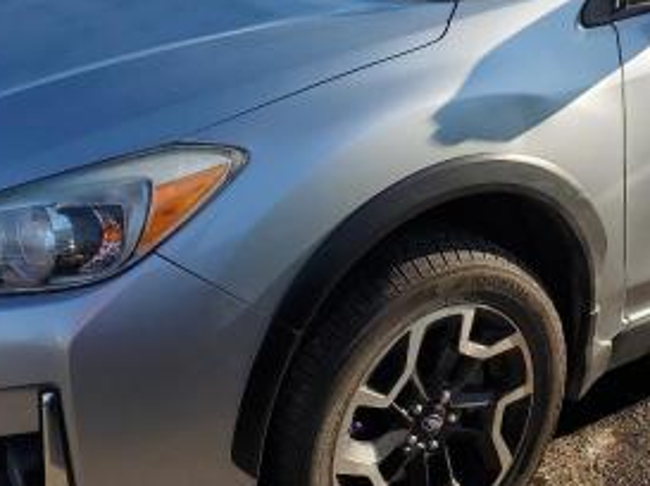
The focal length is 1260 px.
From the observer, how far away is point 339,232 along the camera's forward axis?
89.5 inches

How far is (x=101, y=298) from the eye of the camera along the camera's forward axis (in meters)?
2.13

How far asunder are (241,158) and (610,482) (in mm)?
1425

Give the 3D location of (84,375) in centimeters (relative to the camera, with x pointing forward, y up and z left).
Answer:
(213, -22, 40)

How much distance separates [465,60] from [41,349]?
0.99 m

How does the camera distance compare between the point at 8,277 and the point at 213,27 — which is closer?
the point at 8,277

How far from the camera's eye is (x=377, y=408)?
2.49 m

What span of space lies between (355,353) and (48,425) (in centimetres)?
56

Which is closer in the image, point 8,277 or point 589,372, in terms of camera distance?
point 8,277

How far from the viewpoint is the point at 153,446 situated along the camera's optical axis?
2.23 meters

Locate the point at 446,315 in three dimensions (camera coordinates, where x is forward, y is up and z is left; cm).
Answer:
(249, -14, -24)

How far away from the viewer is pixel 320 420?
2.34m

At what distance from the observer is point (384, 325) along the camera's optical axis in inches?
93.4

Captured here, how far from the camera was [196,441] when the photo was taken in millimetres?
2265

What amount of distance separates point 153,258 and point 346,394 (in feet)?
1.54

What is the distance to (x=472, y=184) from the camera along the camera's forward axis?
2.43 metres

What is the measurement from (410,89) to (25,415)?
3.00ft

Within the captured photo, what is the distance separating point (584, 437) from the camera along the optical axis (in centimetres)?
331

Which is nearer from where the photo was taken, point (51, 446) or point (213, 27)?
point (51, 446)

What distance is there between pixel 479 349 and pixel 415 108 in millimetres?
531

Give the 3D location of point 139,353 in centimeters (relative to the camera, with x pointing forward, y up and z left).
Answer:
(215, -18, 31)
